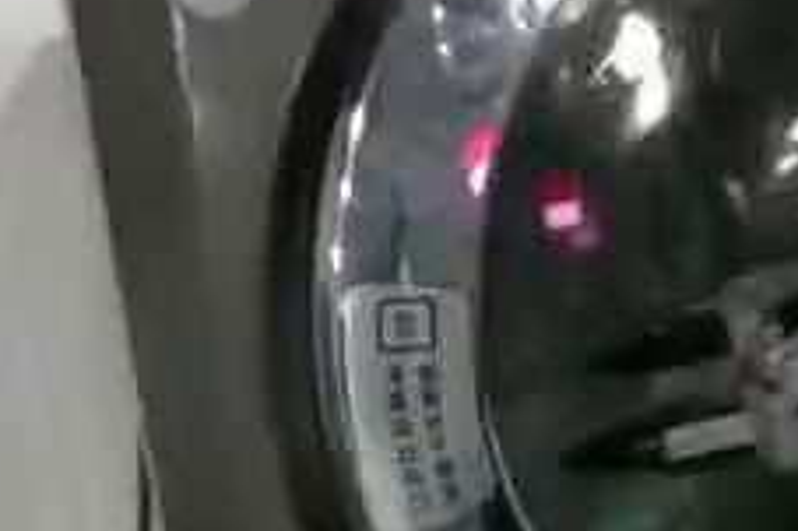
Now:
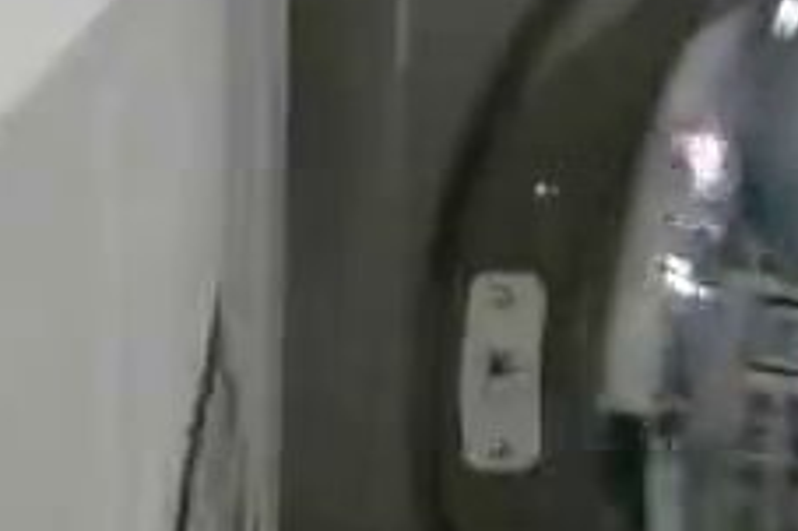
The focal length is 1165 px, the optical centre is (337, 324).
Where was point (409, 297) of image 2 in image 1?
[255, 350]
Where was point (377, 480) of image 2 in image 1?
[263, 526]
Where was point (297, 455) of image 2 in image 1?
[183, 519]
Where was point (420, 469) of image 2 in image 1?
[300, 507]
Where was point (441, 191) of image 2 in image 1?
[262, 248]
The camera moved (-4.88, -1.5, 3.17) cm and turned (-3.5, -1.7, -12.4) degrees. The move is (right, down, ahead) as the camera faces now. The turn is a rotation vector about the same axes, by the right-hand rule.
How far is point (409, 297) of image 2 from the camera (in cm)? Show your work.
Match in image 1: (255, 350)
Lens distortion: small
Corrected for the turn = (255, 350) rotated by (3.5, 1.7, 12.4) degrees = (293, 265)
Shift in x = 293 - 409 = -116 px
Pixels from centre = 293 - 337 = -44 px
Depth = (focal length · move right - pixels from centre · move ahead) / shift = (1165 · (-4.88) - (-44) · 3.17) / (-116) = (-5685.2 - (-139.48)) / (-116) = -5545.72 / (-116) = 47.8 cm
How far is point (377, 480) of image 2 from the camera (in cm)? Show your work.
Match in image 1: (263, 526)
Lens distortion: small
Corrected for the turn = (263, 526) rotated by (3.5, 1.7, 12.4) degrees = (264, 437)
Shift in x = 264 - 377 = -113 px
Pixels from centre = 264 - 337 = -73 px
Depth = (focal length · move right - pixels from centre · move ahead) / shift = (1165 · (-4.88) - (-73) · 3.17) / (-113) = (-5685.2 - (-231.41)) / (-113) = -5453.79 / (-113) = 48.3 cm
